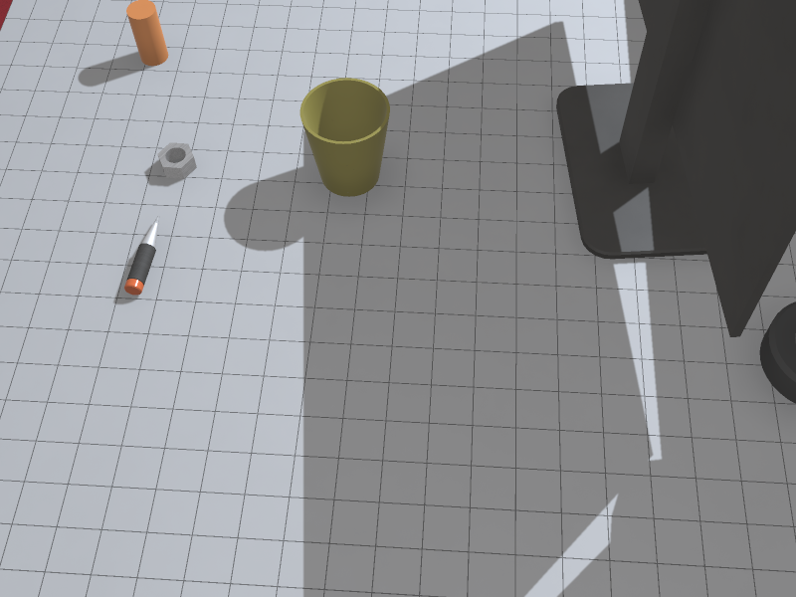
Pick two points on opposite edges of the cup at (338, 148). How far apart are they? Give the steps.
Actual size: about 10.9 cm
Endpoints: (331, 191), (350, 78)
Size in pixels = sqrt((350 - 331)^2 + (191 - 78)^2) = 115 px
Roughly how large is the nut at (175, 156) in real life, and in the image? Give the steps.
Actual size: about 4.1 cm
Endpoints: (170, 142), (184, 178)
Size in pixels = sqrt((184 - 170)^2 + (178 - 142)^2) = 39 px
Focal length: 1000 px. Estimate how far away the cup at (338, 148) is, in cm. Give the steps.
Depth = focal length * actual size / size in pixels = 1000 * 10.9 / 115 = 94.8 cm
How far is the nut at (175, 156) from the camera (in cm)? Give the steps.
Depth = focal length * actual size / size in pixels = 1000 * 4.1 / 39 = 105.1 cm
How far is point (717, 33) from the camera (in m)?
0.78
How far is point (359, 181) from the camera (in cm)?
96.5
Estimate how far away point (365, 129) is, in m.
0.99
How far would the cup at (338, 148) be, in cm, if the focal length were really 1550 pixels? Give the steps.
Depth = focal length * actual size / size in pixels = 1550 * 10.9 / 115 = 146.9 cm
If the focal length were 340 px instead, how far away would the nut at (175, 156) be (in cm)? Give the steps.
Depth = focal length * actual size / size in pixels = 340 * 4.1 / 39 = 35.7 cm
